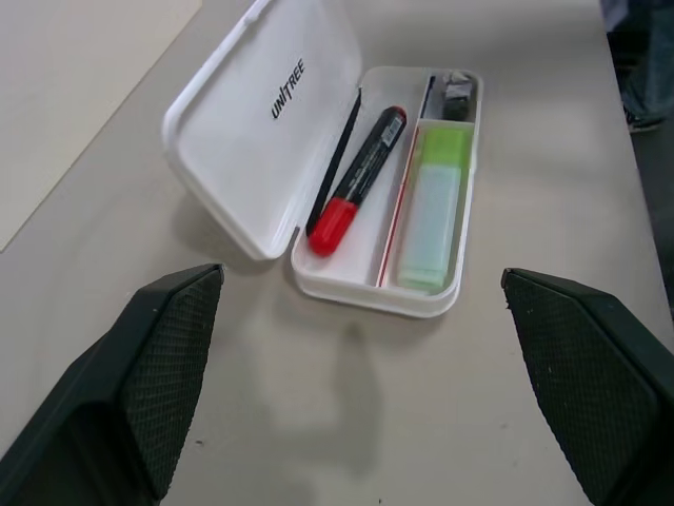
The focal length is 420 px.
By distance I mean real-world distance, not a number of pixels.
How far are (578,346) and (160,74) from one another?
41.2cm

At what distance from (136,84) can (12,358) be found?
0.258 metres

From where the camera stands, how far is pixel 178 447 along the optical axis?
74 mm

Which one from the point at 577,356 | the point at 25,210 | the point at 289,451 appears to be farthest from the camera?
the point at 25,210

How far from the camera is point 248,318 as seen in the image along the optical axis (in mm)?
218

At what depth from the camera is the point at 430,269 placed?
206mm

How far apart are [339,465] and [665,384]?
136 millimetres

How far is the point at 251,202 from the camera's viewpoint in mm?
195

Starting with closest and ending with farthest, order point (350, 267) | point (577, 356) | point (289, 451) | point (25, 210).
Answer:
point (577, 356) → point (289, 451) → point (350, 267) → point (25, 210)

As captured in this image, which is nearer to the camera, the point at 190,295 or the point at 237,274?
the point at 190,295

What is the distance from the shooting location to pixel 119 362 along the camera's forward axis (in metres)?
0.062

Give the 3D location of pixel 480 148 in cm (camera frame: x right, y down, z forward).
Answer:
(9.6, -7.1, 27.3)

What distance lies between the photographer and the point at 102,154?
32.1cm

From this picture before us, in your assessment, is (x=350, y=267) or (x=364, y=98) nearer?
(x=350, y=267)

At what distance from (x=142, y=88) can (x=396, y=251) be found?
29.2cm

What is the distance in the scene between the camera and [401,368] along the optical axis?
0.191m

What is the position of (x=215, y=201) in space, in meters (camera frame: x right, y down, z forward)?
(-0.050, -0.022, 0.170)

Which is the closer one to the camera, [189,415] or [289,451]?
[189,415]

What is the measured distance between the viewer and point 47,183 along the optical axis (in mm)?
304

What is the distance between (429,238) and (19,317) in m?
0.239

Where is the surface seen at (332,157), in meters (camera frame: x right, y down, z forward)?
(-0.003, -0.062, 0.263)

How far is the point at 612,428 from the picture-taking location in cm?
6.5

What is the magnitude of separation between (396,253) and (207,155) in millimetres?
108
